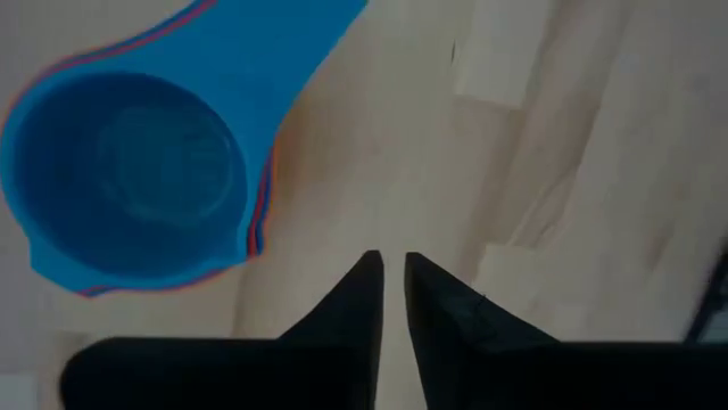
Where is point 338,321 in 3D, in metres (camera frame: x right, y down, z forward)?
(-0.005, 0.020, 0.065)

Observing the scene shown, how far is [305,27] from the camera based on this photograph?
11.5 cm

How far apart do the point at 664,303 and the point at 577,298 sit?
8.0cm

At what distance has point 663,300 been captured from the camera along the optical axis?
0.881 ft

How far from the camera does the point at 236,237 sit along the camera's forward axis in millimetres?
125

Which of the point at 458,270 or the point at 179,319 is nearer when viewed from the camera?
the point at 179,319

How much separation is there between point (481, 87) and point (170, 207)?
161 millimetres

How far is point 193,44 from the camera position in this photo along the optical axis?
4.28 inches

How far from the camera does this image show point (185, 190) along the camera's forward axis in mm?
151

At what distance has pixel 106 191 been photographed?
13.9cm

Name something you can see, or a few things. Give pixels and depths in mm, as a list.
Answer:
- light blue measuring cup (125, 181): 143 mm

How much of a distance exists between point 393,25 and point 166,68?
0.356ft

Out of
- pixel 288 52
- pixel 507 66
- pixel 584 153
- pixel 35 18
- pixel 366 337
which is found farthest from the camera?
pixel 584 153

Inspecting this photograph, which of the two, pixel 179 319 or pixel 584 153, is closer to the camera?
pixel 179 319

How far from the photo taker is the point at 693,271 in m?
0.267

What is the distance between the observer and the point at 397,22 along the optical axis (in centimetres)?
17.5

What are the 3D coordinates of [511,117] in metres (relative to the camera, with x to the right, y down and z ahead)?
(0.080, -0.050, 0.202)

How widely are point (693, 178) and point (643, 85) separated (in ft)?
0.262
